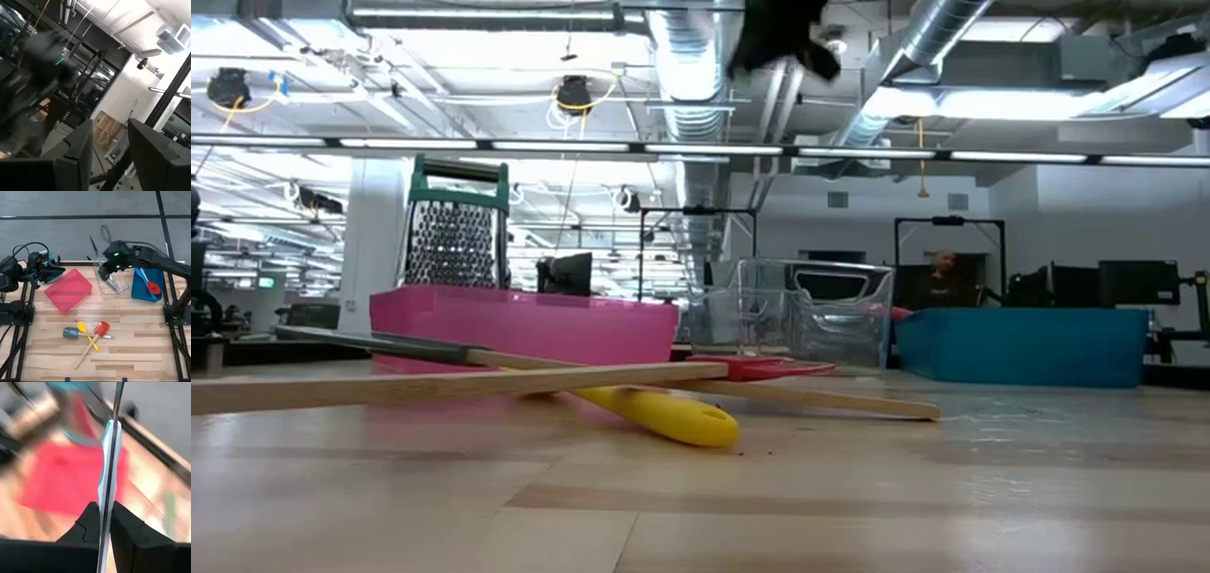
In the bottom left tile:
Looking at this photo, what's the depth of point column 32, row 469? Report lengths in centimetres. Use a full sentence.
From the viewpoint of this photo, point column 32, row 469 is 47.0cm away.
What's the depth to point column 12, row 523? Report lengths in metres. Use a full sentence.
The distance from the camera to point column 12, row 523 is 0.469m.
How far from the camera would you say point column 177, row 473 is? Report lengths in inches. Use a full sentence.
Relative to the camera, point column 177, row 473 sits at a depth of 17.2in.
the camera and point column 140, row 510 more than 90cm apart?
Nope
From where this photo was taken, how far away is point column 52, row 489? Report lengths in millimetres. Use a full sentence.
Seen from the camera, point column 52, row 489 lies at a depth of 492mm.
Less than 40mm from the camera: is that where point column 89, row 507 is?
Nope
